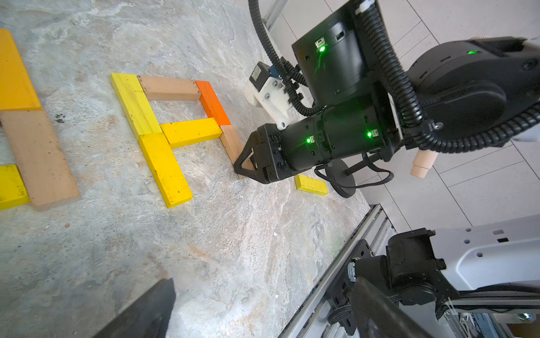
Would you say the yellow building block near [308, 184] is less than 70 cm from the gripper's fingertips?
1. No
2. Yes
2.
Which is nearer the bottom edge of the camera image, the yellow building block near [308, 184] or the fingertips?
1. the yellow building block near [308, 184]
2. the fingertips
2.
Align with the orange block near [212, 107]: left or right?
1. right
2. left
2.
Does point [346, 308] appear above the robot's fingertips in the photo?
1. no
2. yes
1.
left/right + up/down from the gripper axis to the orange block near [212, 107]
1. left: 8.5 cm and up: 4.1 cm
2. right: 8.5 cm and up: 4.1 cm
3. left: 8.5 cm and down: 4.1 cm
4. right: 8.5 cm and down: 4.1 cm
1.
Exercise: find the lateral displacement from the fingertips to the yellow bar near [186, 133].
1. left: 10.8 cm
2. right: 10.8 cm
1.
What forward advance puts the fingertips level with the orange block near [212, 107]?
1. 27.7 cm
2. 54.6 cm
1.
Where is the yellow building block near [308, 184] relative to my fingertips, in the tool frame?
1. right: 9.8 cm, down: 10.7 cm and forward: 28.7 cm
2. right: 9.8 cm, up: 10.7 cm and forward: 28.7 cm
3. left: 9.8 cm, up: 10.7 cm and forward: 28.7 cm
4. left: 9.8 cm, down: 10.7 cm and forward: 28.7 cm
1.
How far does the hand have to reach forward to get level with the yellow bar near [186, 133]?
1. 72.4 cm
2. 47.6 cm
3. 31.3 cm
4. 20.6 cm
4.
